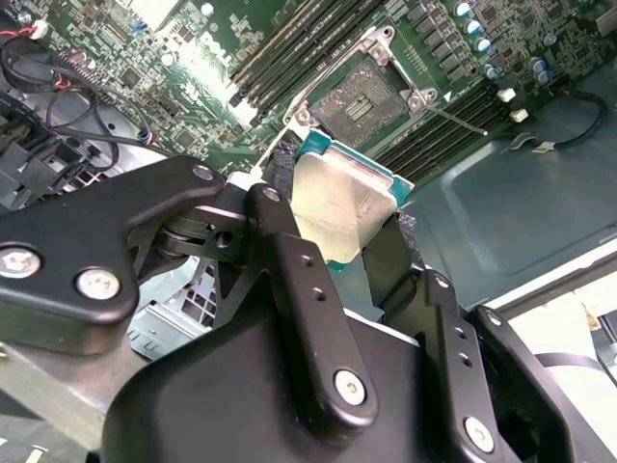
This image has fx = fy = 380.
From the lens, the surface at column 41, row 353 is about 5.8 centimeters away.
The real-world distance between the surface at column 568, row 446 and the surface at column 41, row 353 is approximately 10.0 centimeters.
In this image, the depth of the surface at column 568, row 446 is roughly 7.8 centimeters.
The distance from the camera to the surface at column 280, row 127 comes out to 30.5 centimeters.
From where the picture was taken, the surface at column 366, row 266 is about 15.3 centimeters away.
